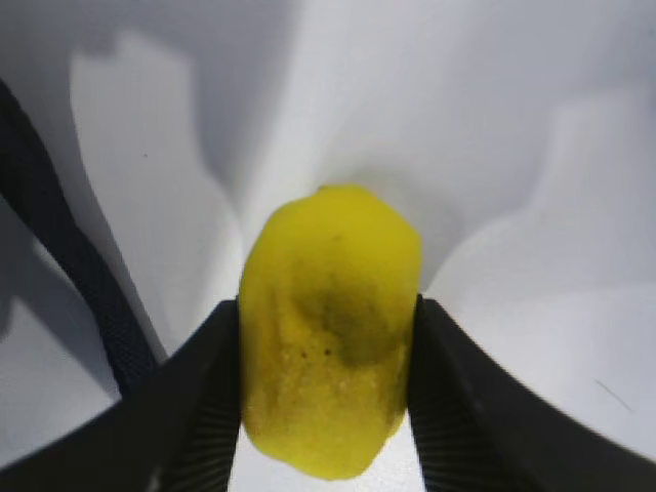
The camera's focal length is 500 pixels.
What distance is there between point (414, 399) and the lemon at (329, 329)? Around 2.6 centimetres.
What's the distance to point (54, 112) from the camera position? Depth: 13.6 centimetres.
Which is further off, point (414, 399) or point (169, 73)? It would be point (169, 73).
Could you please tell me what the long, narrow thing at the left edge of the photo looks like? A dark, strap-like strip
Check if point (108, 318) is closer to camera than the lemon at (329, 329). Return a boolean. False
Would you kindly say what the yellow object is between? The two black gripper fingers
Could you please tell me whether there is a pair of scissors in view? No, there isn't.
